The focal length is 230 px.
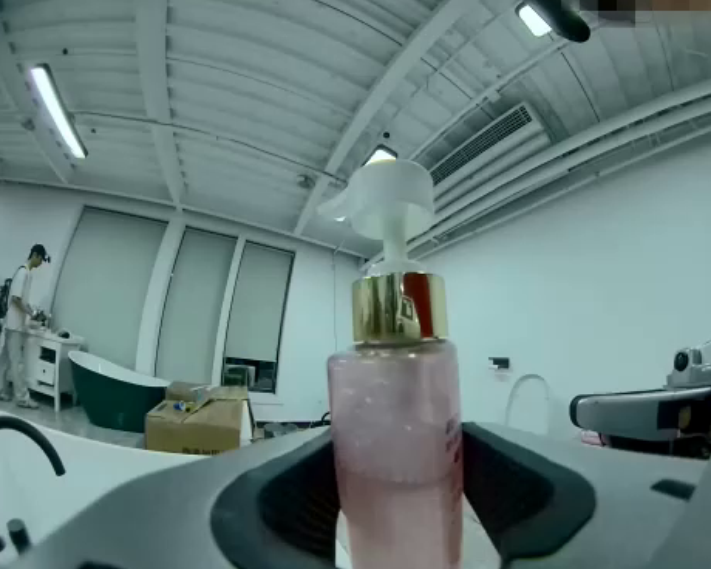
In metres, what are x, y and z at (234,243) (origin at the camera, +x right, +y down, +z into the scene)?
(-1.837, -0.636, 3.458)

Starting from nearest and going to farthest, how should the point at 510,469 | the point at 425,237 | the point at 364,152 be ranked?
the point at 510,469
the point at 364,152
the point at 425,237

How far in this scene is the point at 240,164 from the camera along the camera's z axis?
249.0 cm

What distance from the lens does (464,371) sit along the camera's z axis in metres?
2.186

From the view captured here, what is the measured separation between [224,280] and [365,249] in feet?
7.323

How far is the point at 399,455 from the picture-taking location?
0.197 feet

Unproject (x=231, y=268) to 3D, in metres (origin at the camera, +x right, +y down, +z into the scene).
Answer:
(-1.793, -0.256, 3.290)

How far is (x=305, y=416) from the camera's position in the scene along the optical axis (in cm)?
310.1

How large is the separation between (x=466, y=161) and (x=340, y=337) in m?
2.922

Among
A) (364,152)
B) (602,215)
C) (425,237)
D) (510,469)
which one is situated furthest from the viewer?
(425,237)

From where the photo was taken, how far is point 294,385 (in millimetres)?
3202

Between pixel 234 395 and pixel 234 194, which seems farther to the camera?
pixel 234 194

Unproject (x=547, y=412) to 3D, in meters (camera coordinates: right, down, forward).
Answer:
(1.335, 0.888, 1.151)

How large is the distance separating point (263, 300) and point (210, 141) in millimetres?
2156

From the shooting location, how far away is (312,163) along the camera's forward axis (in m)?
2.429

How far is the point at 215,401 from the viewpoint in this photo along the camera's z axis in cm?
160.5

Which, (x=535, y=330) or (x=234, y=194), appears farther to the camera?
(x=234, y=194)

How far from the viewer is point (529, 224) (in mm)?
1903

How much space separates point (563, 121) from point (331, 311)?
3.665 metres

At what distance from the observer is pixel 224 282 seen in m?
3.279

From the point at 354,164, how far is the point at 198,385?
9.625 feet

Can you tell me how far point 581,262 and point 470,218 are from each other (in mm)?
1328

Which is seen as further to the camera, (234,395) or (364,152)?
(364,152)
